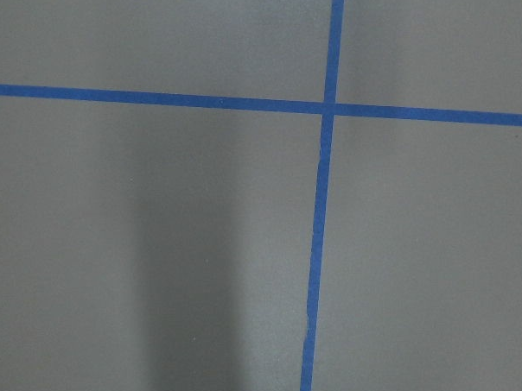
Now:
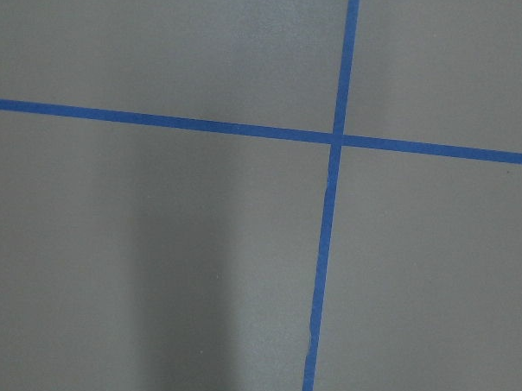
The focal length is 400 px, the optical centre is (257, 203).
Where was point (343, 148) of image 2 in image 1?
[335, 117]
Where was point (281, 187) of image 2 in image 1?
[270, 163]
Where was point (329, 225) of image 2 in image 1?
[324, 201]
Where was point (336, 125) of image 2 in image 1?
[327, 93]
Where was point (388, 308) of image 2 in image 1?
[389, 287]
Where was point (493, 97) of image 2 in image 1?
[499, 54]
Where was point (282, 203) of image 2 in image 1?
[272, 179]
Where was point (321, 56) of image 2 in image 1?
[309, 18]
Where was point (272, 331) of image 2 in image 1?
[267, 315]
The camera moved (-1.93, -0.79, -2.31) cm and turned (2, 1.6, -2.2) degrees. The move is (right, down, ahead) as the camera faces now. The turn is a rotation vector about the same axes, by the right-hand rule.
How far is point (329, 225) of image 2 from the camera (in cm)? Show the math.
Match in image 1: (324, 201)
Lens distortion: small
Corrected for the turn = (324, 201) rotated by (-2, -1.6, 2.2) degrees = (312, 217)
Parallax in x = 312 − 329 = -17 px
Pixels from centre = 312 − 257 = 55 px
Depth = (focal length × move right − pixels from centre × move ahead) / parallax = (400 × (-1.93) − 55 × (-2.31)) / (-17) = (-772 − (-127.05)) / (-17) = -644.95 / (-17) = 37.9 cm
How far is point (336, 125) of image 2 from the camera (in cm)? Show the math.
Match in image 1: (327, 93)
Lens distortion: small
Corrected for the turn = (327, 93) rotated by (-2, -1.6, 2.2) degrees = (319, 111)
Parallax in x = 319 − 336 = -17 px
Pixels from centre = 319 − 257 = 62 px
Depth = (focal length × move right − pixels from centre × move ahead) / parallax = (400 × (-1.93) − 62 × (-2.31)) / (-17) = (-772 − (-143.22)) / (-17) = -628.78 / (-17) = 37.0 cm
